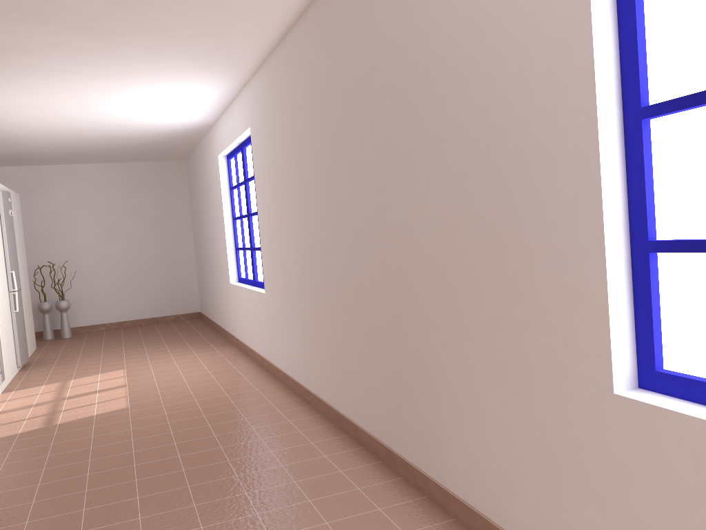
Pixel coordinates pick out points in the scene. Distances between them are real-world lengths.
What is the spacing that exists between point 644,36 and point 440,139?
87 cm

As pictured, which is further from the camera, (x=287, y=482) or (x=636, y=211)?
(x=287, y=482)

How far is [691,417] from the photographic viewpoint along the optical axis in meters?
1.39

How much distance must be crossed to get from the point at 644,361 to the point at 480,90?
3.26 ft

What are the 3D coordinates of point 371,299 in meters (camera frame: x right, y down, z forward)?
(0.09, 0.18, 3.09)

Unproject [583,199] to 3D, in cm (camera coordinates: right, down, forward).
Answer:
(62, -17, 164)

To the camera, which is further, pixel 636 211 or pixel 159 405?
pixel 159 405

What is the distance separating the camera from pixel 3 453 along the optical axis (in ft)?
12.4

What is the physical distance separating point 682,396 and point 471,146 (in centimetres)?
103

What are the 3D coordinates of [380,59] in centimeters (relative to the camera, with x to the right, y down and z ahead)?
(12, -92, 272)

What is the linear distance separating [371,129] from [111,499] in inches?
85.2

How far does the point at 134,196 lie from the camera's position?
9.34 m

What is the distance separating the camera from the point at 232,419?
4.08 meters

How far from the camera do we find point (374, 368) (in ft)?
10.3

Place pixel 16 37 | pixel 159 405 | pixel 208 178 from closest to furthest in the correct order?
pixel 16 37
pixel 159 405
pixel 208 178

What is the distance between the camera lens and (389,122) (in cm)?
270

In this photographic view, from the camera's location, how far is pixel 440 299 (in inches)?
95.5

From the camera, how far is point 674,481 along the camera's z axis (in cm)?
145

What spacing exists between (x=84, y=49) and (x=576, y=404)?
3.70 meters

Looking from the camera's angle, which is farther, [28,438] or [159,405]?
[159,405]

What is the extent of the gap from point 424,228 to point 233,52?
2.51 metres

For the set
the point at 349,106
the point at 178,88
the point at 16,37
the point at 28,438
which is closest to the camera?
the point at 349,106

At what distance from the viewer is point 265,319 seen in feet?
17.8
